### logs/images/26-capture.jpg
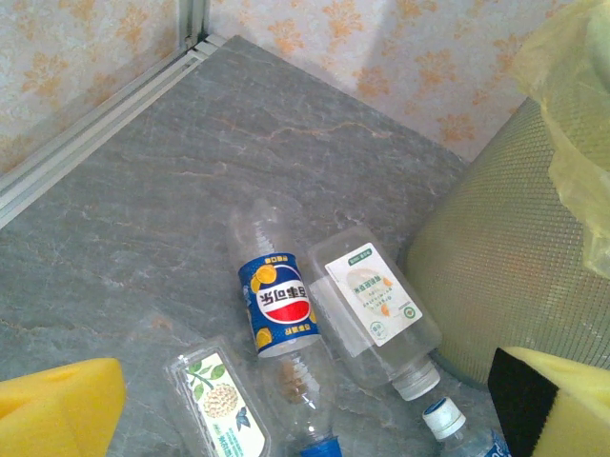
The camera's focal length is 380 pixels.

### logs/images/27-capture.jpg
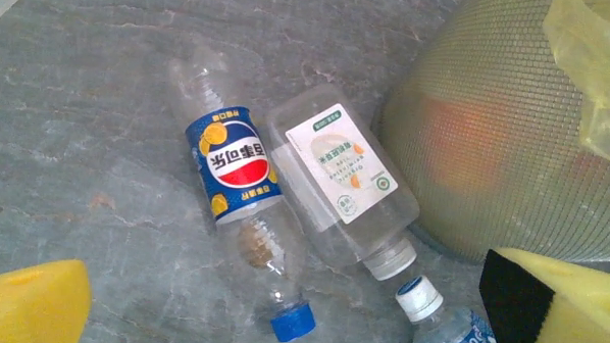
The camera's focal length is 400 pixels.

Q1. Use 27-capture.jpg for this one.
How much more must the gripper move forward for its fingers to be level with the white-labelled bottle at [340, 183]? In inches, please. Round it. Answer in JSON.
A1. {"value_in": 8}

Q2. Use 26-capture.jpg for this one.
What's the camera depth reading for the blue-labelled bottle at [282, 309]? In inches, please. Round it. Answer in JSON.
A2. {"value_in": 12}

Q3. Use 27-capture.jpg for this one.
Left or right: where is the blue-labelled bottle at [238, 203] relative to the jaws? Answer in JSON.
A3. {"value": "left"}

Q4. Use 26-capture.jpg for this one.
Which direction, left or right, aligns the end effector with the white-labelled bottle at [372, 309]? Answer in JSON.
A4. {"value": "right"}

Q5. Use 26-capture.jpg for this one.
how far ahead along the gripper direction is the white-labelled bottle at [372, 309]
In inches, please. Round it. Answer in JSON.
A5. {"value_in": 8}

